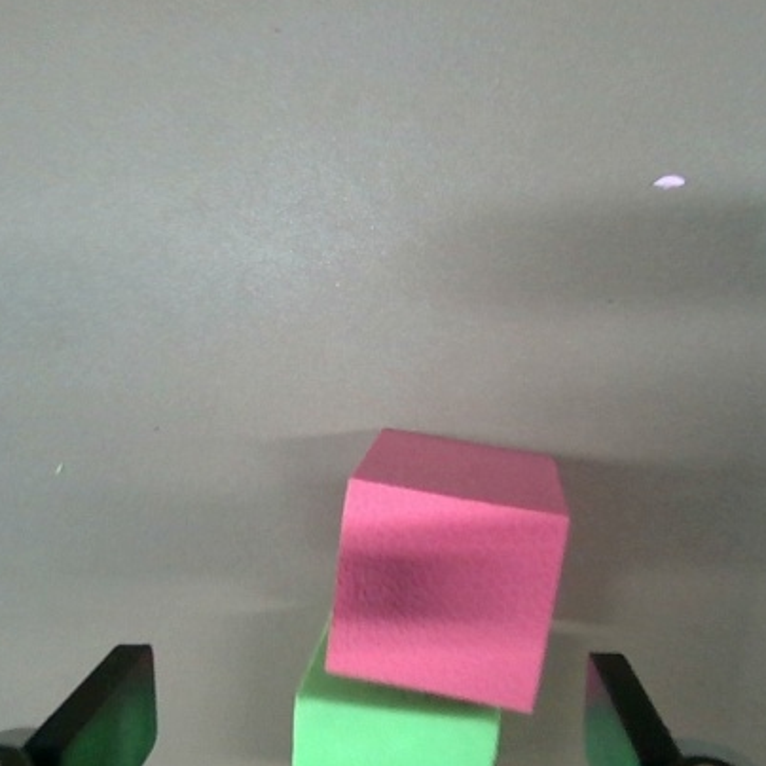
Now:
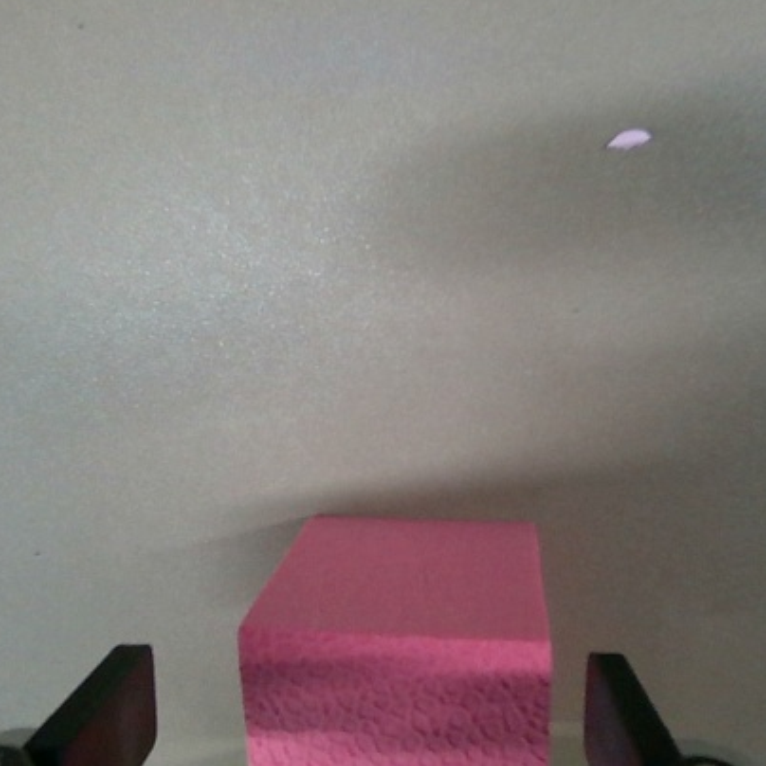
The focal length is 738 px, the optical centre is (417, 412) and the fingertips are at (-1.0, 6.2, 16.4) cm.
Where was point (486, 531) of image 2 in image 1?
[516, 456]
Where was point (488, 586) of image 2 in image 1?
[519, 481]
